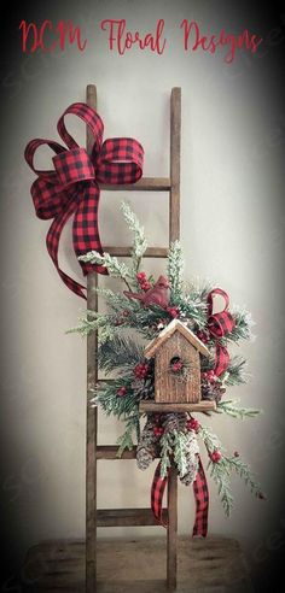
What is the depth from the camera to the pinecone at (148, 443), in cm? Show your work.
Edge pixels: (152, 415), (143, 471)
Physical size across the line of sight ≈ 11.6 cm
Size in the image = √((152 - 143)² + (471 - 415)²) = 57 px
Focal length ≈ 480 px
Distance = focal length · physical size / size in the image = 480 · 11.6 / 57 = 97.7 cm
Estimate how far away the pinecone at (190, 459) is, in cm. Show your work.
Edge pixels: (195, 434), (186, 486)
Physical size across the line of sight ≈ 10.8 cm
Size in the image = √((195 - 186)² + (486 - 434)²) = 53 px
Distance = focal length · physical size / size in the image = 480 · 10.8 / 53 = 97.8 cm
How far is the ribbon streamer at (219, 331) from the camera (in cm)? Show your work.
Edge pixels: (220, 288), (220, 376)
Physical size across the line of sight ≈ 18.3 cm
Size in the image = 376 - 288 = 88 px
Distance = focal length · physical size / size in the image = 480 · 18.3 / 88 = 99.8 cm
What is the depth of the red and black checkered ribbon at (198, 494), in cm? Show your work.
Edge pixels: (199, 458), (199, 536)
Physical size across the line of sight ≈ 17.2 cm
Size in the image = 536 - 458 = 78 px
Distance = focal length · physical size / size in the image = 480 · 17.2 / 78 = 105.8 cm
